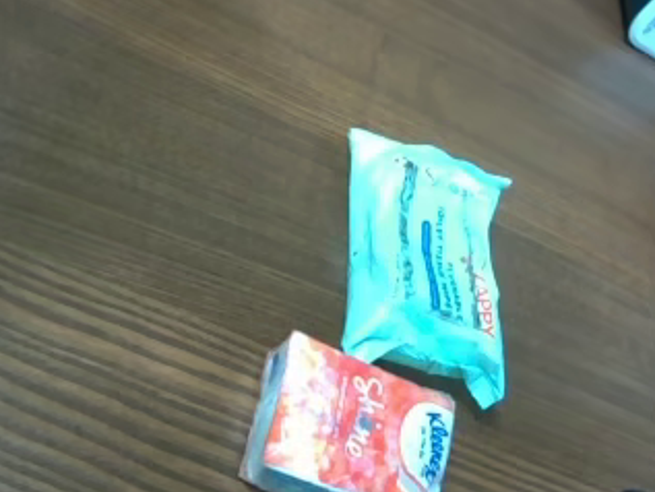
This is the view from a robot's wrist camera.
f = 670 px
Can you tell how far point (486, 286) is from the camera? Tell me briefly.
Answer: Relative to the camera, point (486, 286) sits at a depth of 0.304 m.
Can you tell how far point (143, 203) is from the camera? Tell me briefly.
Answer: Relative to the camera, point (143, 203) sits at a depth of 0.276 m.
Can you tell how far point (240, 393) is from the camera? Tell me briefly.
Answer: Relative to the camera, point (240, 393) sits at a depth of 0.256 m.
Can you tell how far point (412, 133) is from the camera? Tell me briefly.
Answer: Relative to the camera, point (412, 133) sits at a depth of 0.378 m.
Can you tell how far point (598, 284) is from the camera? Tell me briefly.
Answer: Relative to the camera, point (598, 284) sits at a depth of 0.391 m.
Can you tell how far point (585, 464) is from the camera? Tell me briefly.
Answer: Relative to the camera, point (585, 464) sits at a depth of 0.324 m.
Compute the depth of point (412, 468) in camera coordinates. Tell me briefly.
Answer: Relative to the camera, point (412, 468) sits at a depth of 0.245 m.
Estimate, in the real 3D scene, the distance from point (412, 468) to point (412, 133). Tell me briefly.
Answer: The vector from point (412, 468) to point (412, 133) has a length of 0.195 m.
